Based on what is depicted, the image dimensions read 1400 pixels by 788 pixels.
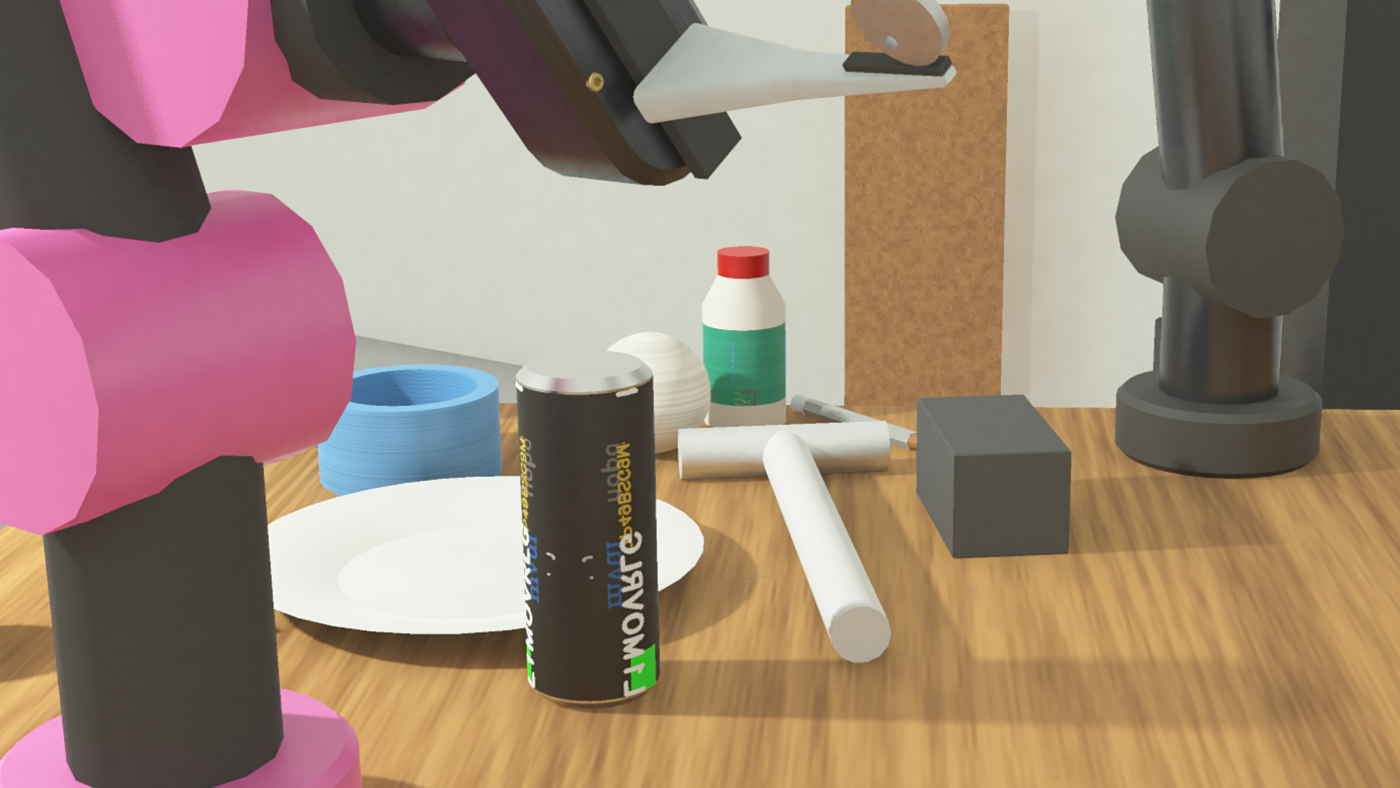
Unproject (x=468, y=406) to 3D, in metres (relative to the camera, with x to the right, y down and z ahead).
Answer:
(-0.120, 0.006, 1.079)

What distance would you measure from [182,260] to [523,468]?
0.201 m

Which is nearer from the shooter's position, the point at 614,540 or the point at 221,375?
the point at 221,375

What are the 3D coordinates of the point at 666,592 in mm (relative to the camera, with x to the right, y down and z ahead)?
(-15, 90, 941)

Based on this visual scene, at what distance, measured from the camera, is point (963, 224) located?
3.946 m

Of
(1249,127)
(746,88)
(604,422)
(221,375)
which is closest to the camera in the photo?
(746,88)

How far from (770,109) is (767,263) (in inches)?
130.96

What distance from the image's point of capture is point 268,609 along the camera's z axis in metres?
0.691

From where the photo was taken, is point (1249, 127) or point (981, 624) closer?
point (981, 624)

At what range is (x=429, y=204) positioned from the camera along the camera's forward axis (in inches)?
202.40

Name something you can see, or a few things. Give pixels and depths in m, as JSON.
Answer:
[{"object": "plate", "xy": [427, 557], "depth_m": 0.980}]

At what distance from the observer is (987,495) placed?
3.183 feet

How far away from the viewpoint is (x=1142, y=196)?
1.109m

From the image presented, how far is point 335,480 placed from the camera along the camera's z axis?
3.570 ft

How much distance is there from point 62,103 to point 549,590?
0.900 feet

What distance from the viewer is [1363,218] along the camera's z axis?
2163mm

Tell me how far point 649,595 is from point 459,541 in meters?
0.208

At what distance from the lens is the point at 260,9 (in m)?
0.586
